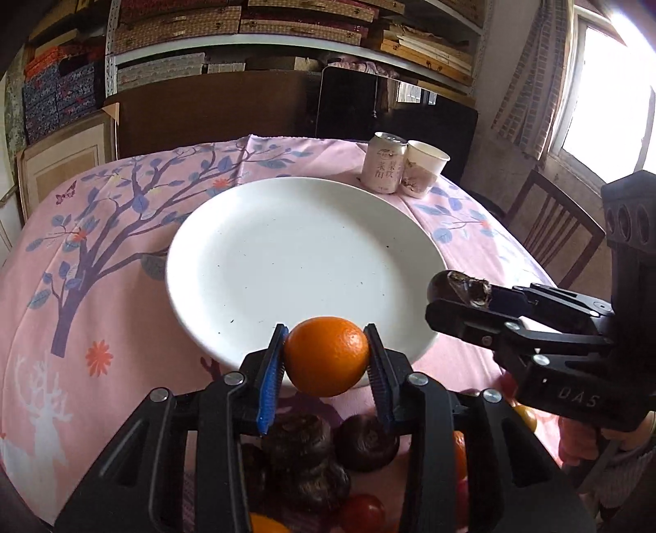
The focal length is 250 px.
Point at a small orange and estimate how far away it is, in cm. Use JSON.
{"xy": [326, 350], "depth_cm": 9.4}
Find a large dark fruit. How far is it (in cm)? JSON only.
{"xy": [363, 445], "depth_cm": 12.4}
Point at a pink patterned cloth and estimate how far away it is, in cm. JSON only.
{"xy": [126, 213], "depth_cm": 25.7}
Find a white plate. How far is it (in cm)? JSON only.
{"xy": [288, 250], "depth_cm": 25.0}
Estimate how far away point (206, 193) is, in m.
0.313
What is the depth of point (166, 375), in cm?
14.6
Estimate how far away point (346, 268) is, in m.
0.245
